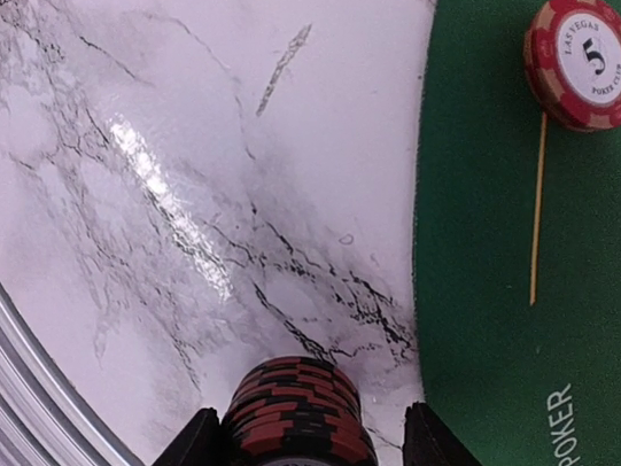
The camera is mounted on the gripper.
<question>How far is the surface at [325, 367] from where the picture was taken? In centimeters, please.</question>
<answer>The camera is 11.0 cm from the surface at [325, 367].</answer>
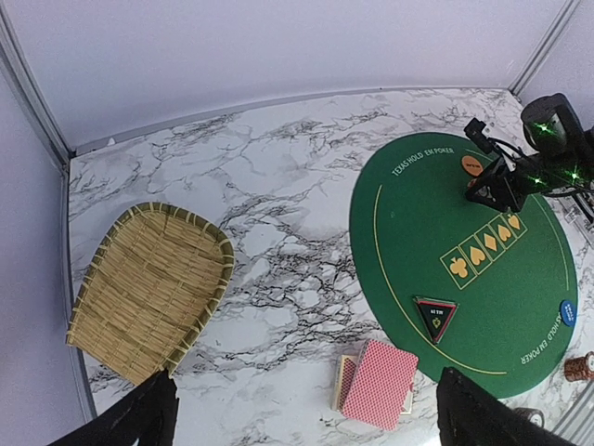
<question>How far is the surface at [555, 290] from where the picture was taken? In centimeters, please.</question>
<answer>The camera is 42.7 cm from the surface at [555, 290].</answer>
